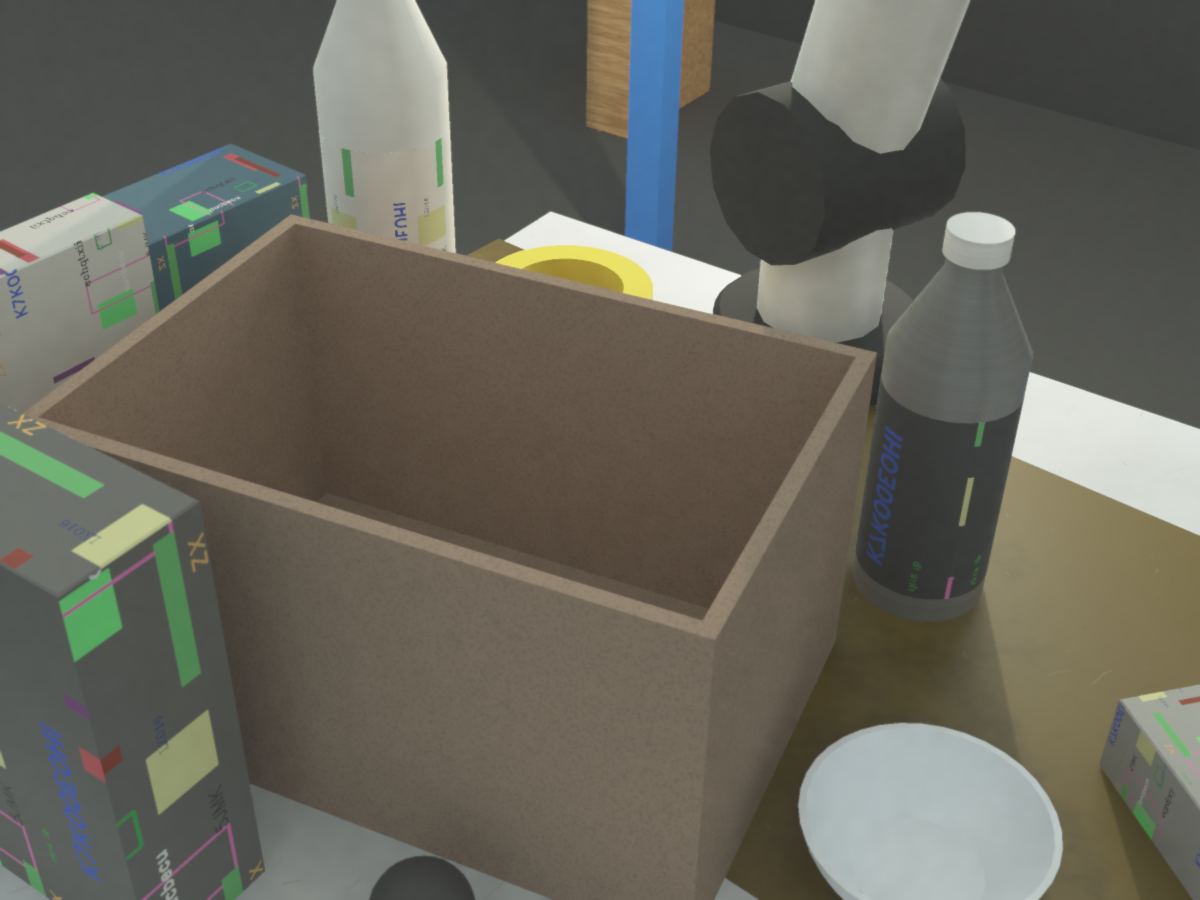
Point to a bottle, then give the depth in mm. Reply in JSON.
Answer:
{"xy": [944, 431], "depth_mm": 701}

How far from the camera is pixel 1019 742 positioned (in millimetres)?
703

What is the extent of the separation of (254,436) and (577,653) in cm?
28.7

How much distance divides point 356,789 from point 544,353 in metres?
0.221

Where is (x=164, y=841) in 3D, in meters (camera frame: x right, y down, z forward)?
(-0.164, 0.148, 0.571)

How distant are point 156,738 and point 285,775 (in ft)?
0.403

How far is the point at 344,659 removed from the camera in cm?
59.8

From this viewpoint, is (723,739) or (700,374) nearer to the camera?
(723,739)

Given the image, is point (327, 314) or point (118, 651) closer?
point (118, 651)

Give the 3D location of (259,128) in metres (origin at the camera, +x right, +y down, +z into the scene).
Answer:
(-0.673, -0.636, 2.993)

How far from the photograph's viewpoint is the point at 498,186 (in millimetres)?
2801

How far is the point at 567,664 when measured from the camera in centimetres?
54.5

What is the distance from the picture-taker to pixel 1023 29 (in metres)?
3.078

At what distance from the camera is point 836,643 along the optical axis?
0.755 metres

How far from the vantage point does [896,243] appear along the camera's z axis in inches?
104.06

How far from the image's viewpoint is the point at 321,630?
23.39 inches

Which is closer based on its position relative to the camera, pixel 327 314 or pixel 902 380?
pixel 902 380

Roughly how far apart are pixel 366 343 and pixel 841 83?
0.951 ft
